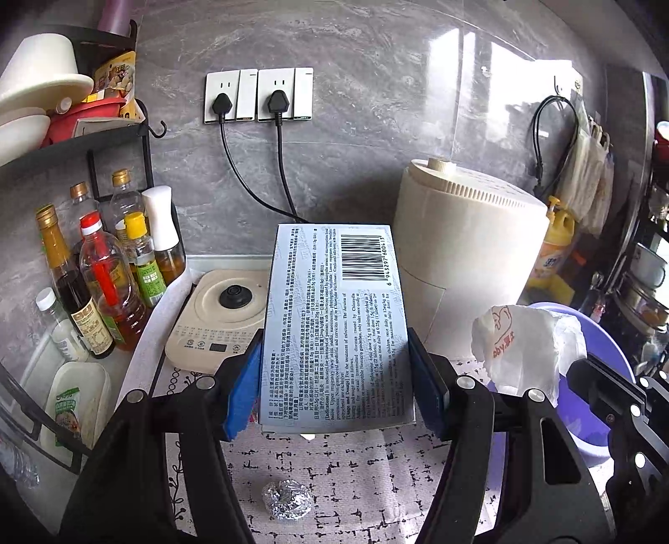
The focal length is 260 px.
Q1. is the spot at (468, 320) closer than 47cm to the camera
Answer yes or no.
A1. yes

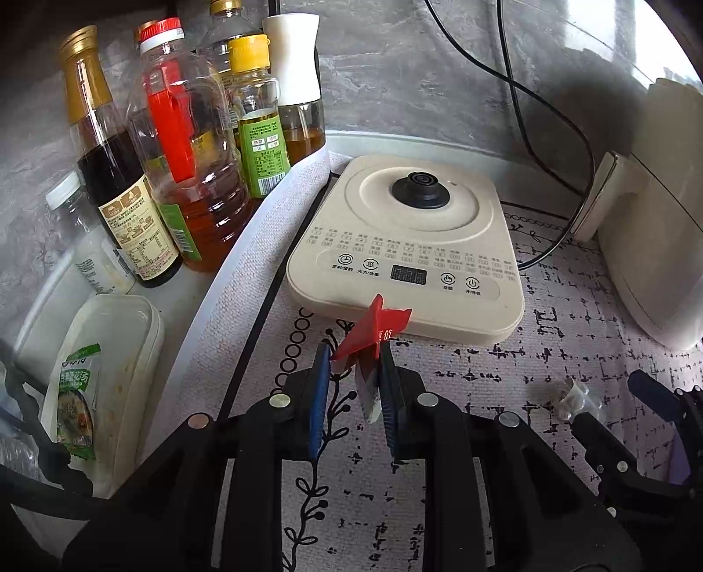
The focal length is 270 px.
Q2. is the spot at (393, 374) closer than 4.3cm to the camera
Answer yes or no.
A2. no

